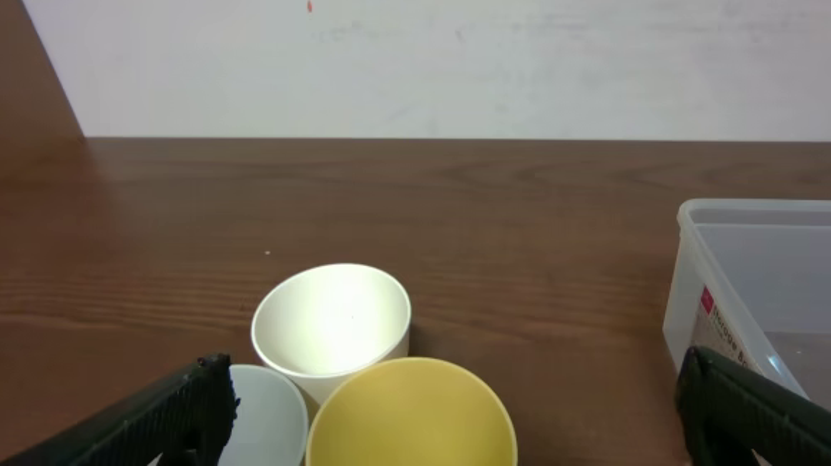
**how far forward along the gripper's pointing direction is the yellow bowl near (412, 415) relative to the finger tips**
7.3 centimeters

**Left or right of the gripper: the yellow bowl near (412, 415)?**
Left

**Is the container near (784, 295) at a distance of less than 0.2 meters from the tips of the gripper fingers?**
No

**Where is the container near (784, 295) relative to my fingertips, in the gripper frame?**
22.5 centimeters to the right, 11.4 centimeters down and 18.0 centimeters forward

